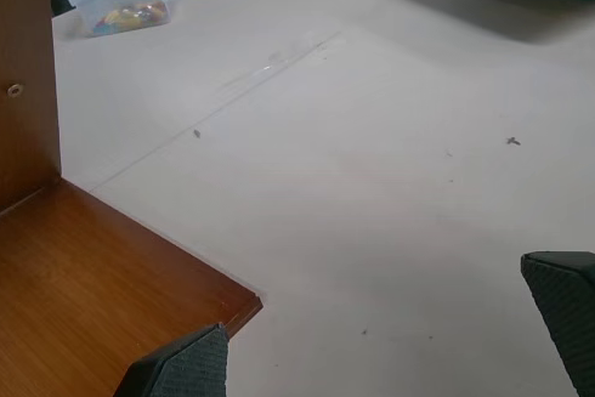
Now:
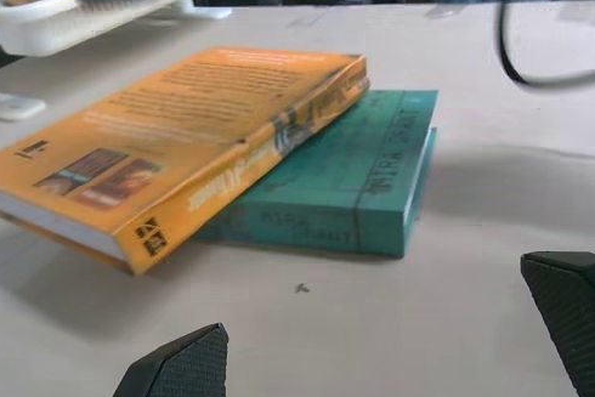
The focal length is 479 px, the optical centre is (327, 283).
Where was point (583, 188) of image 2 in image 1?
out of view
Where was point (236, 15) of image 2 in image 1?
out of view
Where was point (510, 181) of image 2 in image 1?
out of view
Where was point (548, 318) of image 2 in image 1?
on the gripper
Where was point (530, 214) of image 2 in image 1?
out of view
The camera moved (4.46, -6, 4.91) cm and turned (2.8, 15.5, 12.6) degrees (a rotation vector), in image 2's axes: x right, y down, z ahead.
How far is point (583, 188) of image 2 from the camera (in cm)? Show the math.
In image 1: out of view, so can't triangulate
Depth ≈ 32.1 cm
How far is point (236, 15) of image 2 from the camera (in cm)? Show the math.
In image 1: out of view, so can't triangulate
Depth ≈ 64.7 cm
